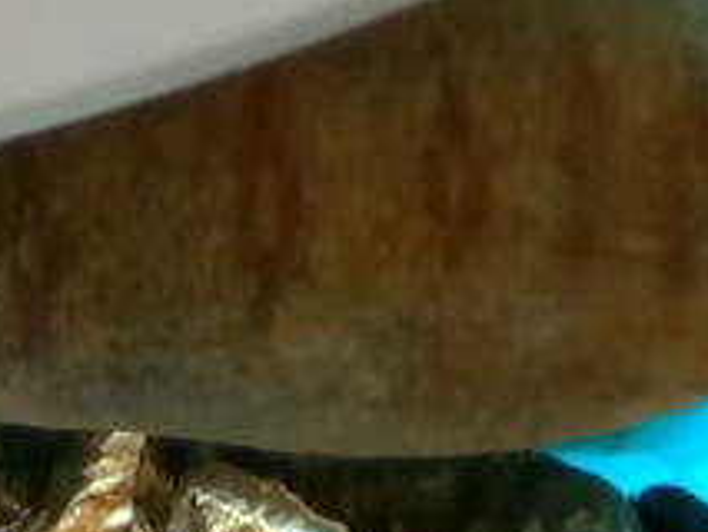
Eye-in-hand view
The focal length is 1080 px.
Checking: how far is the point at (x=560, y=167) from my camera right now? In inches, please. It's 1.7in away.
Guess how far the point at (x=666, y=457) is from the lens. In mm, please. That's 109mm.
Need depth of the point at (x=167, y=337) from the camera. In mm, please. Looks like 44mm.
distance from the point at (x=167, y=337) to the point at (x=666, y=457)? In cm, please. Estimated: 7.7cm.
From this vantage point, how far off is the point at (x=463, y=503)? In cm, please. Around 7.7cm.
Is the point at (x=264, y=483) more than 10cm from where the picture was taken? nope
